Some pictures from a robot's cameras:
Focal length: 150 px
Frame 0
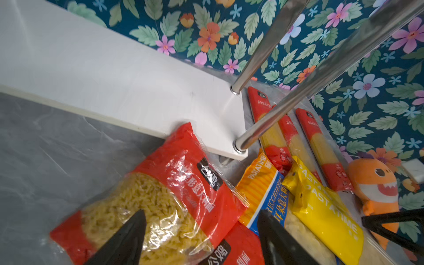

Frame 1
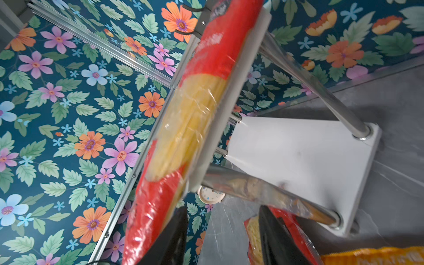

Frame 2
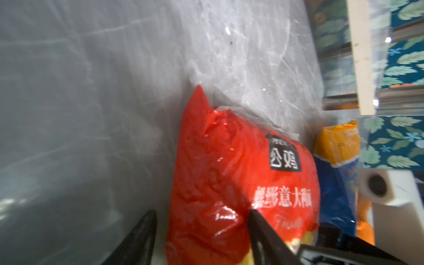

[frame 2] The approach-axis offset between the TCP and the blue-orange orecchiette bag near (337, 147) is 0.123 meters.
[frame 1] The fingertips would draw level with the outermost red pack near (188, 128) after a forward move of 0.056 meters.
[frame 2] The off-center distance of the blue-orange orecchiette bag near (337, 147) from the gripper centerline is 0.201 meters to the right.
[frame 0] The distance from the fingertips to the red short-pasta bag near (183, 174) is 0.119 meters.
